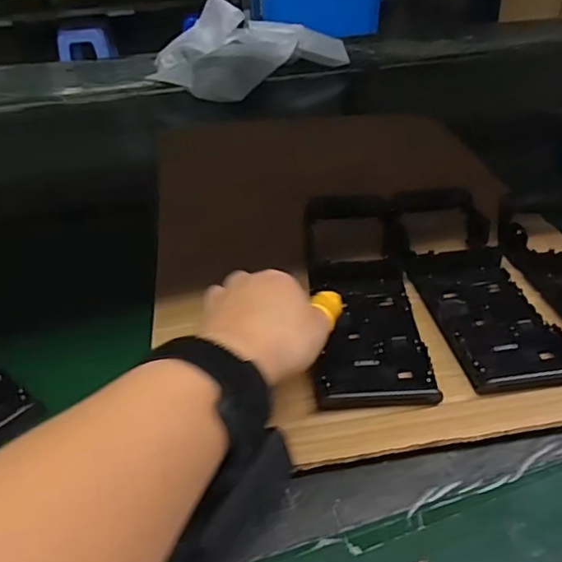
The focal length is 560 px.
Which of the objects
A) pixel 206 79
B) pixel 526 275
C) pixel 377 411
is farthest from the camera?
pixel 206 79

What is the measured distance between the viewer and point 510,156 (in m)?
1.036

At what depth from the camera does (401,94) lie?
3.612 feet

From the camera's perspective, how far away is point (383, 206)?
0.493 meters

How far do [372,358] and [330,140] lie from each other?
428 mm

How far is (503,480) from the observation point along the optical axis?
0.995 ft

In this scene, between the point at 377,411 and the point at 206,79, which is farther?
the point at 206,79

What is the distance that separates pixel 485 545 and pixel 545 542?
0.107 ft

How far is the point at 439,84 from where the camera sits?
1071 millimetres

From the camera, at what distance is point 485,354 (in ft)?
1.214

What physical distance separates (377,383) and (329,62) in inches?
34.65

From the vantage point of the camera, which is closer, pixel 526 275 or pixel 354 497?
pixel 354 497

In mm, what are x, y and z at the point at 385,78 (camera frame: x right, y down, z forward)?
(206, -397, 1094)

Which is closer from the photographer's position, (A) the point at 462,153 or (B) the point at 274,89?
(A) the point at 462,153

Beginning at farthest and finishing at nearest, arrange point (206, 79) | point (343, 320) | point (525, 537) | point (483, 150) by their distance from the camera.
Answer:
1. point (483, 150)
2. point (206, 79)
3. point (343, 320)
4. point (525, 537)

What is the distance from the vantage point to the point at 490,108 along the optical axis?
40.78 inches

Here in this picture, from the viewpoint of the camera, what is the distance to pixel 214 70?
958mm

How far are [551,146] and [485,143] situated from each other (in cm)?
11.7

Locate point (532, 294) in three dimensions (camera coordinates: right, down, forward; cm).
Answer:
(20.0, 1.0, 43.7)

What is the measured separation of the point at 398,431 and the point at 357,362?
2.39 inches

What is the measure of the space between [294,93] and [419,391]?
0.899 metres

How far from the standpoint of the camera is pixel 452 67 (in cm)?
105.1

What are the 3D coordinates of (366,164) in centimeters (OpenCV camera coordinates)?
(11.2, -15.1, 72.7)
